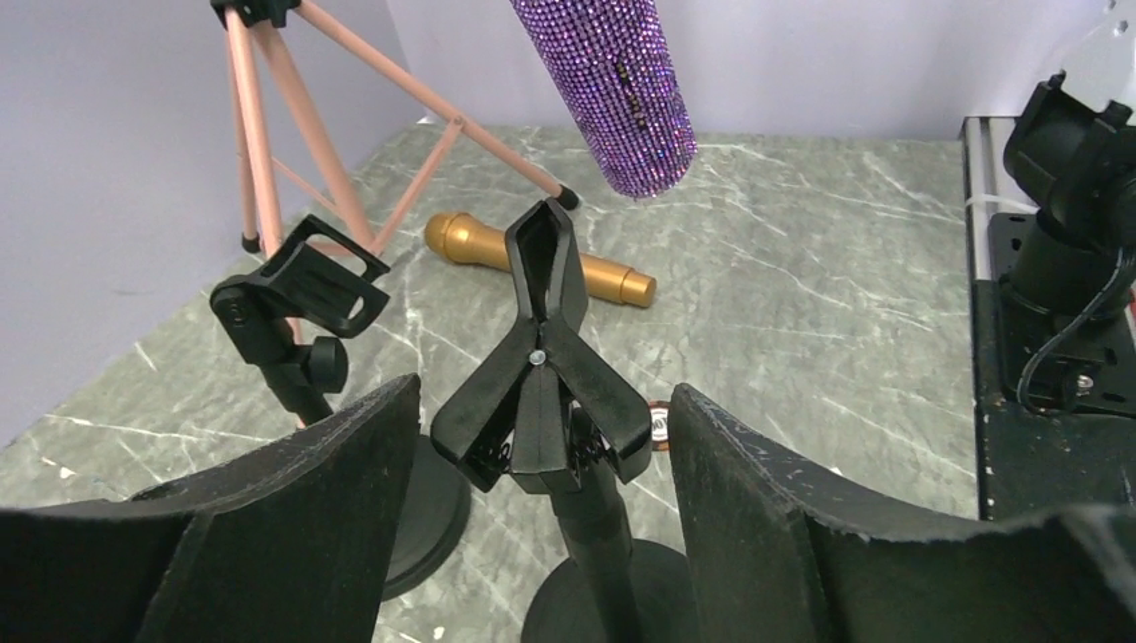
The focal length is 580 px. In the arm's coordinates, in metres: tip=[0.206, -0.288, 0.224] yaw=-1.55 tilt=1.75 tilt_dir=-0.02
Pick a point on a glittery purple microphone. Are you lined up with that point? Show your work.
Glittery purple microphone: pixel (598, 36)
Where the gripper would land, going straight down: (542, 392)
Offset right in the image ≈ 0.027 m
Offset up in the image ≈ 0.081 m
Image right, in the arm's axes = (cos(yaw), sin(yaw)) = (cos(-1.55), sin(-1.55)) = (0.021, -1.000)
Image up, in the arm's axes = (-sin(yaw), cos(yaw)) = (1.000, 0.021)
Move = offset right · image right + offset up · image up = 0.027 · (0.021, -1.000) + 0.081 · (1.000, 0.021) = (0.082, -0.025) m
New position = tip + move = (0.206, -0.288) + (0.082, -0.025) = (0.288, -0.313) m
Length of the move = √(0.082² + (-0.025)²) = 0.086 m
Lined up (within 0.02 m)? 0.086 ≥ 0.02, so no
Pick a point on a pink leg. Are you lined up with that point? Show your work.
Pink leg: pixel (273, 50)
Where the gripper would land, going straight down: (542, 392)
Offset right in the image ≈ -0.203 m
Offset up in the image ≈ 0.333 m
Image right, in the arm's axes = (cos(yaw), sin(yaw)) = (cos(-1.55), sin(-1.55)) = (0.021, -1.000)
Image up, in the arm's axes = (-sin(yaw), cos(yaw)) = (1.000, 0.021)
Move = offset right · image right + offset up · image up = -0.203 · (0.021, -1.000) + 0.333 · (1.000, 0.021) = (0.329, 0.210) m
New position = tip + move = (0.206, -0.288) + (0.329, 0.210) = (0.535, -0.078) m
Length of the move = √(0.329² + 0.210²) = 0.390 m
Lined up (within 0.02 m)? 0.390 ≥ 0.02, so no
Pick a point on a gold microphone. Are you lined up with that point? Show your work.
Gold microphone: pixel (462, 240)
Where the gripper would land, going straight down: (542, 392)
Offset right in the image ≈ -0.125 m
Offset up in the image ≈ 0.357 m
Image right, in the arm's axes = (cos(yaw), sin(yaw)) = (cos(-1.55), sin(-1.55)) = (0.021, -1.000)
Image up, in the arm's axes = (-sin(yaw), cos(yaw)) = (1.000, 0.021)
Move = offset right · image right + offset up · image up = -0.125 · (0.021, -1.000) + 0.357 · (1.000, 0.021) = (0.354, 0.132) m
New position = tip + move = (0.206, -0.288) + (0.354, 0.132) = (0.560, -0.156) m
Length of the move = √(0.354² + 0.132²) = 0.378 m
Lined up (within 0.02 m)? 0.378 ≥ 0.02, so no
